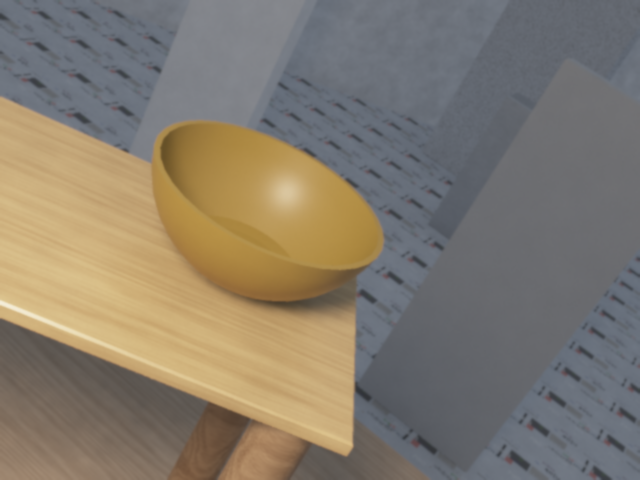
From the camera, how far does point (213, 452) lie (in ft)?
1.791

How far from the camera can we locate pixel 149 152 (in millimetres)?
2332

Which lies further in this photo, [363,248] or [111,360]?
[363,248]

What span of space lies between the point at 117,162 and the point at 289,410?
0.597 ft

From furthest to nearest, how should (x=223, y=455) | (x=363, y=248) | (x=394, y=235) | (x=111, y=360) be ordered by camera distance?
(x=394, y=235), (x=223, y=455), (x=363, y=248), (x=111, y=360)

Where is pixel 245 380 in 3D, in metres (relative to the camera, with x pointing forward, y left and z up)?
(0.368, 0.032, -0.060)

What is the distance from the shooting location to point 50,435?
2.062 ft

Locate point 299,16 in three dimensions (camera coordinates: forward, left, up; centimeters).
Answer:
(203.4, 4.8, 52.5)

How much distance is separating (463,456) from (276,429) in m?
1.634

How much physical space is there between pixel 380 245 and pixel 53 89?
2295 millimetres

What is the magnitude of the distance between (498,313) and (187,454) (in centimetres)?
132.3

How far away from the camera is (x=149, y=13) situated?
130.42 inches

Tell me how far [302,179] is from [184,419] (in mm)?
308

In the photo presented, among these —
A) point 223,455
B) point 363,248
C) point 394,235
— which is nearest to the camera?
point 363,248

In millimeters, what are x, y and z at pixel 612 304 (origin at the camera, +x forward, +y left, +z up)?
(3116, -1053, -232)

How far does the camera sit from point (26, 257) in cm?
36.9

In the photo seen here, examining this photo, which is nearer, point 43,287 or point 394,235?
point 43,287

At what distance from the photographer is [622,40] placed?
10.030ft

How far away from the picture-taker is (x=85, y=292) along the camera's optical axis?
1.205 feet

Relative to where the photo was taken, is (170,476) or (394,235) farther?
(394,235)

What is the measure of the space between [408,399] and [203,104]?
0.902 m

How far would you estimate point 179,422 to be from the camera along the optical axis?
0.698 metres

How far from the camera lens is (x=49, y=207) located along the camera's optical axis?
40.6cm
